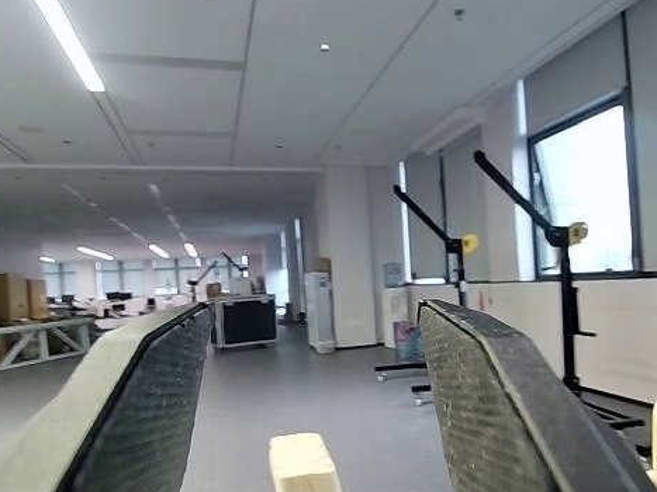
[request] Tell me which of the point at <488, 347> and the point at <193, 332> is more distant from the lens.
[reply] The point at <193, 332> lies farther out.
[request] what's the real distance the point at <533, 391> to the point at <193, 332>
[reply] It's about 6.5 centimeters.
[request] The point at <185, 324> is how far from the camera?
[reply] The depth is 8.3 centimeters.
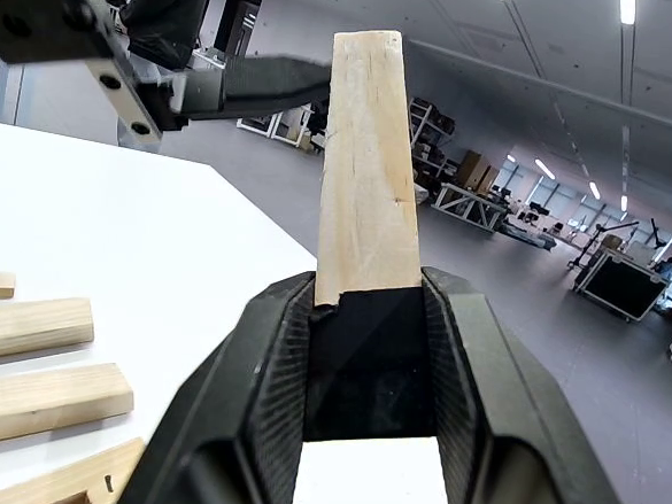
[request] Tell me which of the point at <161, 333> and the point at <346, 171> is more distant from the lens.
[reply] The point at <161, 333> lies farther out.
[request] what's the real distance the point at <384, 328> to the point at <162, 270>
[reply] It's about 41.9 centimeters.
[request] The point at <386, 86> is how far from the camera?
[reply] The depth is 12.9 centimeters.
